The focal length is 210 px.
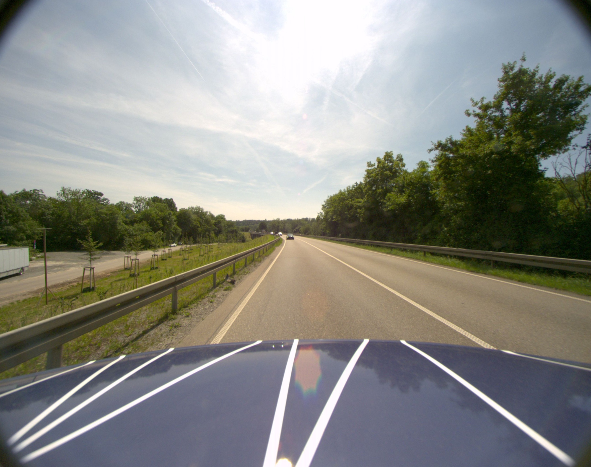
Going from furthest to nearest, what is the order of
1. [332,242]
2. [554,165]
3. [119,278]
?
[332,242]
[119,278]
[554,165]

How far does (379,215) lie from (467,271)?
15290mm

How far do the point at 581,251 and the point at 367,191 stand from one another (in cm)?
1738

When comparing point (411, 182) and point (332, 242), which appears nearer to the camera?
point (411, 182)

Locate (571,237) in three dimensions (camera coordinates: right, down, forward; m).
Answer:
(10.12, 0.04, 7.63)

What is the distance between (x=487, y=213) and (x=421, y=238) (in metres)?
5.28

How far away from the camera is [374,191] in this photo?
24.3 m

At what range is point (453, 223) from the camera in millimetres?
14335

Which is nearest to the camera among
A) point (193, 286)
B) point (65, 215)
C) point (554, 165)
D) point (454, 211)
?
point (193, 286)

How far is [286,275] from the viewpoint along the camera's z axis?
27.4ft

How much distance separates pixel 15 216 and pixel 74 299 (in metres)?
44.2

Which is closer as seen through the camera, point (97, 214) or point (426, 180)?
point (426, 180)

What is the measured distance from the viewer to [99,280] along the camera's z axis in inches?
855

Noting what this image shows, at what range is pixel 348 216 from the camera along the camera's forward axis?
31529mm

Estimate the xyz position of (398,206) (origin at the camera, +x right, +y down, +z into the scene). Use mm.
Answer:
(9371, -2736, 19116)

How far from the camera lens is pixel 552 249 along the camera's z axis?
7745 mm

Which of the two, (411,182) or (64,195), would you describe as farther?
(64,195)

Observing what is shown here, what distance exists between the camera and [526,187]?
27.7 ft

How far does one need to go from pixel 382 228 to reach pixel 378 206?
2.58 meters

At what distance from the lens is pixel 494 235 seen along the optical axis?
1030 centimetres

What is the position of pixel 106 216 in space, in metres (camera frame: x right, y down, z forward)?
(-53.37, -5.32, 58.14)

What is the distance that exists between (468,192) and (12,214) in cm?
6743

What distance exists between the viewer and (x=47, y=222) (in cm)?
5355
